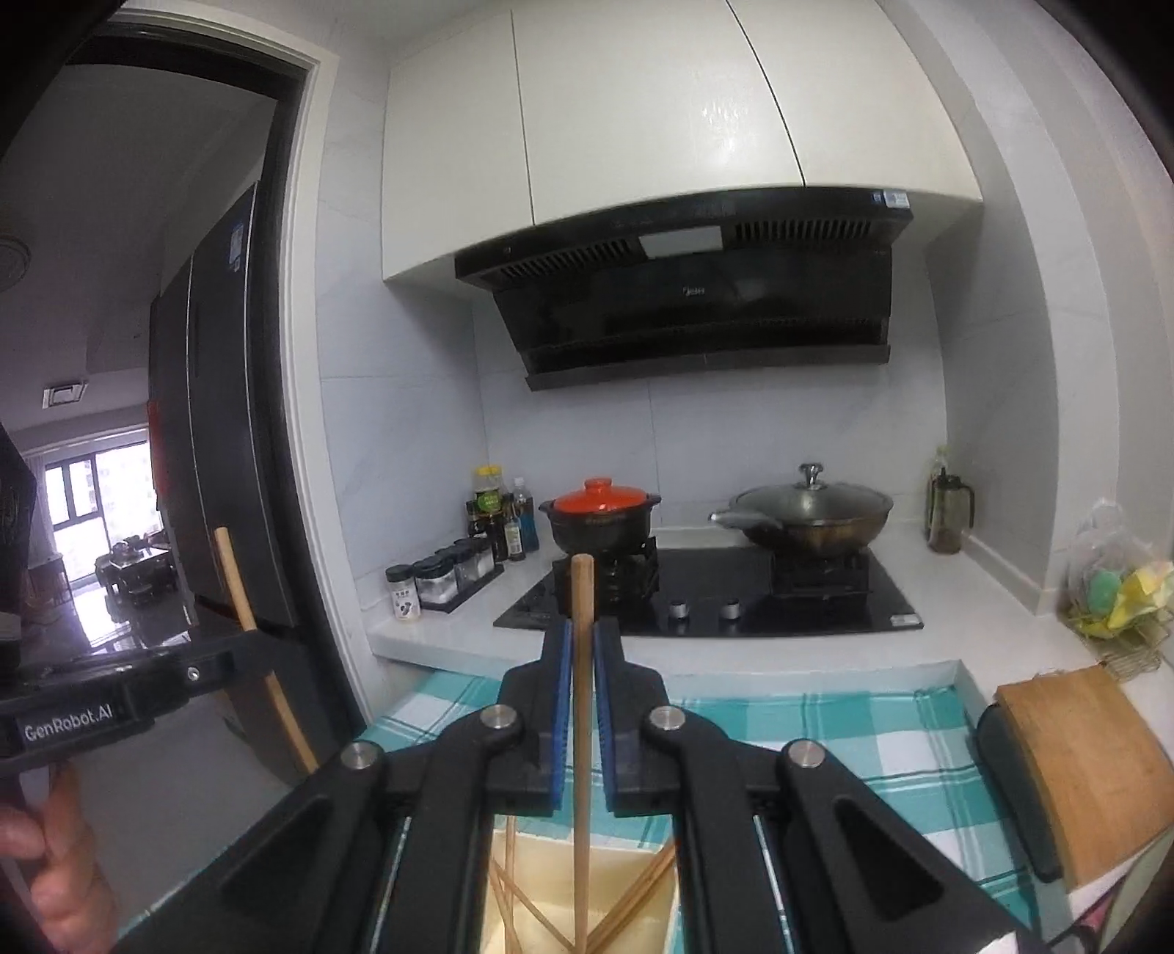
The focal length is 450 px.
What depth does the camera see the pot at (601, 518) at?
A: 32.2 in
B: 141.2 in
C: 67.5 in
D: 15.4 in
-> A: 32.2 in
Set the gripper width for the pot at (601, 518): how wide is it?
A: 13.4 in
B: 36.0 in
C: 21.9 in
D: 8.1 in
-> D: 8.1 in
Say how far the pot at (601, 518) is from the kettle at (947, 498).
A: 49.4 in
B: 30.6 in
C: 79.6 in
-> B: 30.6 in
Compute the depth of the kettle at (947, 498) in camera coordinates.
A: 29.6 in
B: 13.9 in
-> A: 29.6 in
